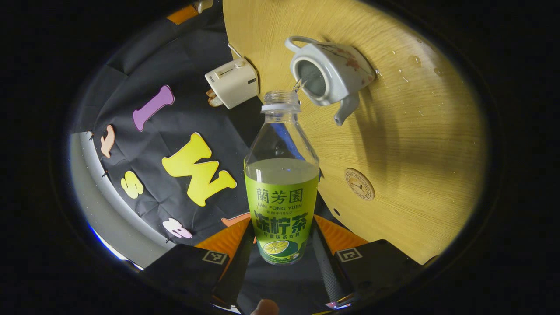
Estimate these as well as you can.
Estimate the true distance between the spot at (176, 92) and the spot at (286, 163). 75.6 centimetres
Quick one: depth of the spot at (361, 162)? 23.8 centimetres
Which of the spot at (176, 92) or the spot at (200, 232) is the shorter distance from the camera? The spot at (176, 92)
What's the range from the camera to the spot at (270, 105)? 8.3 centimetres
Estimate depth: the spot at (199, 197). 57.6 centimetres
